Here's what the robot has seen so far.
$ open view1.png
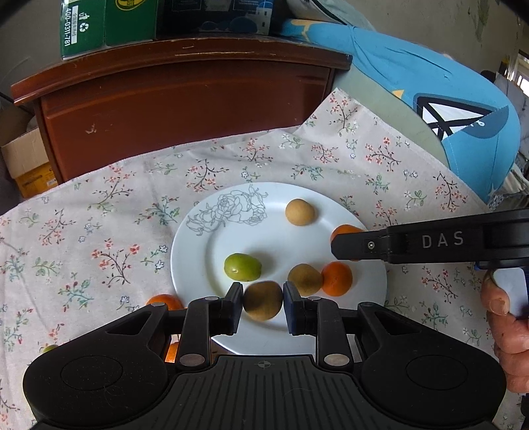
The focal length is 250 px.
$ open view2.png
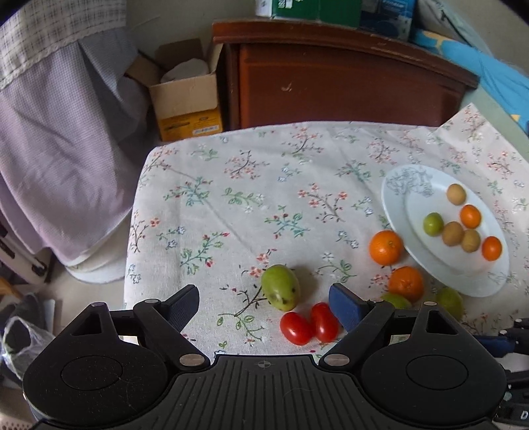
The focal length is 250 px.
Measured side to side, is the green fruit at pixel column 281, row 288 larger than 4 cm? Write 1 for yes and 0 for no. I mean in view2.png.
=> 0
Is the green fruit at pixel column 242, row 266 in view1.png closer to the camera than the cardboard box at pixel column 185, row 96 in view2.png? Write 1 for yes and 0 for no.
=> 1
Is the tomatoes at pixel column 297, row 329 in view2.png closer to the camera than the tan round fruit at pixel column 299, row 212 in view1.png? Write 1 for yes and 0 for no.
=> 1
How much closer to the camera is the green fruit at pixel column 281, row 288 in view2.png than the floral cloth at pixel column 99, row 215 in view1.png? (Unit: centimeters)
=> 6.1 cm
